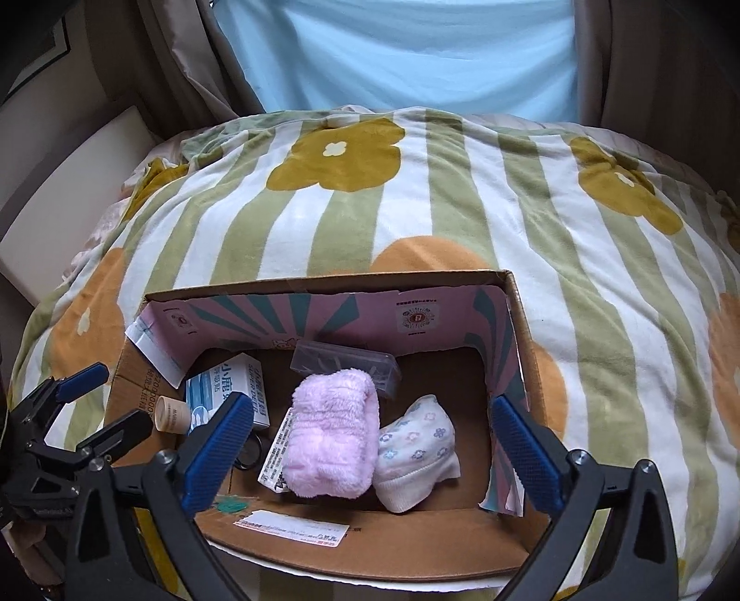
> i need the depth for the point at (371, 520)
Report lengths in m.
0.149m
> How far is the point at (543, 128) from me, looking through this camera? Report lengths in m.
0.475m
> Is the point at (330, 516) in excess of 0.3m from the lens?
nope
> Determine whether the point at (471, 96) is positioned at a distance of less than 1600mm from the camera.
yep
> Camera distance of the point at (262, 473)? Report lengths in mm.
169mm
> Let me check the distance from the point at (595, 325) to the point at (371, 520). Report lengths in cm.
25.7cm
